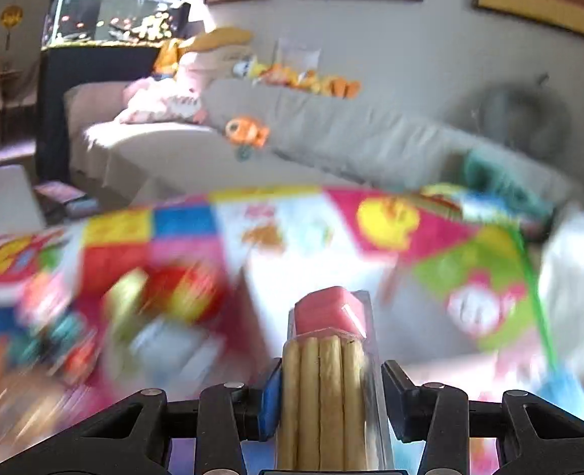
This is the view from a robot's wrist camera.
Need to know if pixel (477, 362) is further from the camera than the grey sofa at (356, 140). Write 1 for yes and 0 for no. 0
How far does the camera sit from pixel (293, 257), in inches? 16.0 in.
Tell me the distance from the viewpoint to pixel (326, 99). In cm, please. 142.3 cm.
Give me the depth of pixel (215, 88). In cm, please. 185.1 cm.
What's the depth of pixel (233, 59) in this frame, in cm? 185.1 cm.
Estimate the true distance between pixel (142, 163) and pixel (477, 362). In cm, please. 124.2 cm.
